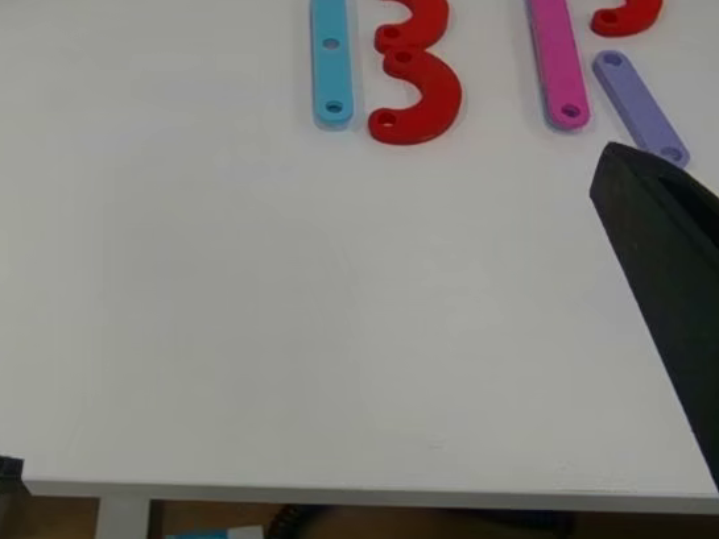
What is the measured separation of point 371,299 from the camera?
381 millimetres

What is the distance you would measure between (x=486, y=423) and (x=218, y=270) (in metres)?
0.131

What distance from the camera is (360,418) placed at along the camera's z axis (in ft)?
1.146

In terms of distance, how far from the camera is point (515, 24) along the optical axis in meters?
0.492

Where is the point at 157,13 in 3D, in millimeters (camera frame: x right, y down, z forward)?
(-120, -153, 486)

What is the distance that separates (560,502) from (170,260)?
0.188m

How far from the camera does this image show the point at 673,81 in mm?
471

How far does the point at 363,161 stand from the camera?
42.8 centimetres

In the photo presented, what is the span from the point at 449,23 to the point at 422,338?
20.8cm

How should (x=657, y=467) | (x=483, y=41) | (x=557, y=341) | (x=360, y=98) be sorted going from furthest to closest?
(x=483, y=41) → (x=360, y=98) → (x=557, y=341) → (x=657, y=467)

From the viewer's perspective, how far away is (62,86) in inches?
17.59

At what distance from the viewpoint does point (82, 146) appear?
1.383 ft

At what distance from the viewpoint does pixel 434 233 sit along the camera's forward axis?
0.405m

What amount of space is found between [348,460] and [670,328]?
238mm

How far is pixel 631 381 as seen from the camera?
0.369 meters

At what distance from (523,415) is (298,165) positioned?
158 mm

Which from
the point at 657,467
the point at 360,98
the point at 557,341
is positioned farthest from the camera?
the point at 360,98

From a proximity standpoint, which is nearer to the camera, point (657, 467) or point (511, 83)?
point (657, 467)

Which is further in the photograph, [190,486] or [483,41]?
[483,41]

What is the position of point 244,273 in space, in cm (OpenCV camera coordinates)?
(-5.3, 0.2, 38.4)

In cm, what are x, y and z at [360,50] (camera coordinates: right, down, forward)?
(0.0, -12.2, 47.4)

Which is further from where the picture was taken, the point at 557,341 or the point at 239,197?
the point at 239,197

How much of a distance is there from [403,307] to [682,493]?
4.86 inches
